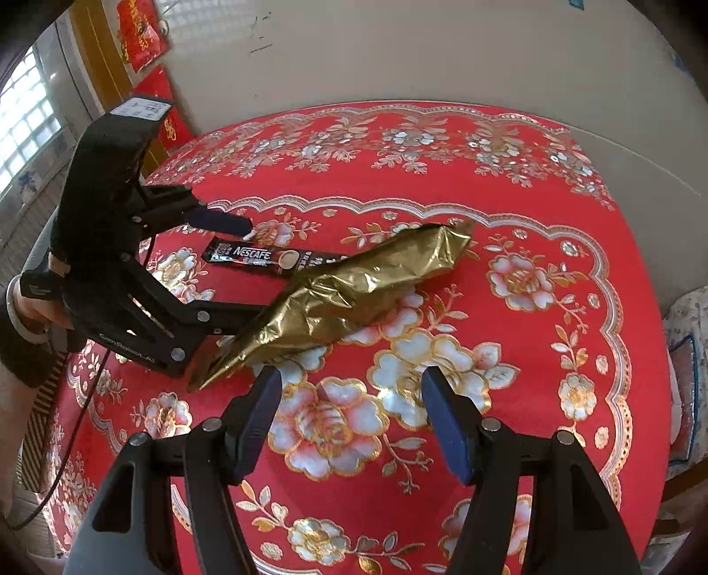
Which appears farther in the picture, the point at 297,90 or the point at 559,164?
the point at 297,90

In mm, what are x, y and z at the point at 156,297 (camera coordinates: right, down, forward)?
(-101, -1, 116)

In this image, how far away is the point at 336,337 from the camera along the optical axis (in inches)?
5.91

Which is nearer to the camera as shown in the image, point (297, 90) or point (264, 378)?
point (264, 378)

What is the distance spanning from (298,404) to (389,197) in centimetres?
17.3

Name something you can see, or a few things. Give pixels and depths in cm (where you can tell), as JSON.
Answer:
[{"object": "Nescafe stick", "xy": [257, 257], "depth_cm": 19.2}, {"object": "gold packet", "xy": [367, 283], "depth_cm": 14.0}, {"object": "tablecloth", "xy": [531, 199], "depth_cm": 18.7}, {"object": "cable", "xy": [71, 444]}]

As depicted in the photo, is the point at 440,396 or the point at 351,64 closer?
the point at 440,396

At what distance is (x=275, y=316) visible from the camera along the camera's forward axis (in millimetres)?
138

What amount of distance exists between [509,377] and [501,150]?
25.4 centimetres

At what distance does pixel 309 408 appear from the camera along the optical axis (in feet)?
0.442

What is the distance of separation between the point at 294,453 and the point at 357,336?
0.074 m

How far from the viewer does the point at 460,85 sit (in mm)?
317

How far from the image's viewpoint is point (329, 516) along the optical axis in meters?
0.101

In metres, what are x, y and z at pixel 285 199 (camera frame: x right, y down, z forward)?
(-0.063, -0.095, 0.245)

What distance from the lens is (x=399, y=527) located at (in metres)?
0.092

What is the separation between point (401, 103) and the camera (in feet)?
1.174

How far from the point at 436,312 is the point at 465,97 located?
41.1 cm

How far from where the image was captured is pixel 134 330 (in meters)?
0.103
